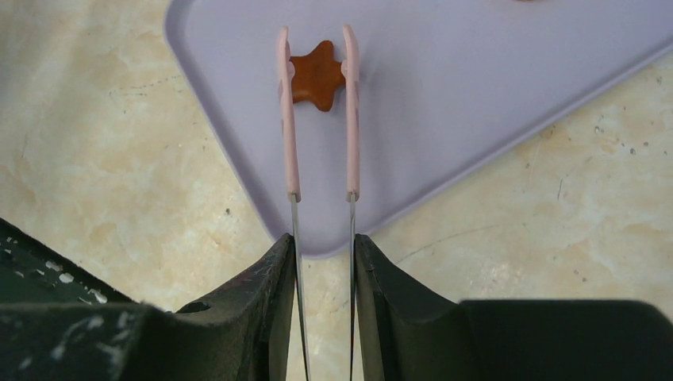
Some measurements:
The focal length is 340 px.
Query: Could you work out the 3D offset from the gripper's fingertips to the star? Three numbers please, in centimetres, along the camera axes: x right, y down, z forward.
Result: [-0.7, -9.2, 6.6]
